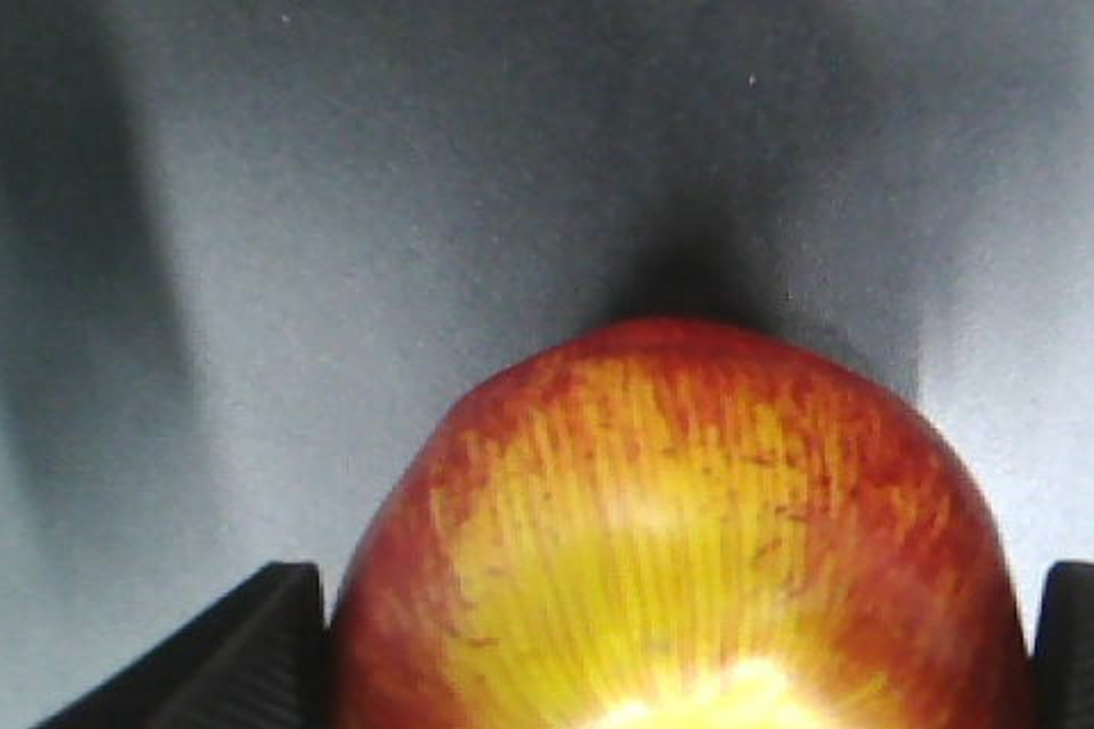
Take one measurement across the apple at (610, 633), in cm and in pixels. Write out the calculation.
True size: about 6.7 cm
Edges: (333, 633), (1022, 633)
Apparent size = 1022 - 333 = 689 px
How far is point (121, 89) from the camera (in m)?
0.17
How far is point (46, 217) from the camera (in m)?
0.17
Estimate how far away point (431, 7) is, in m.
0.16
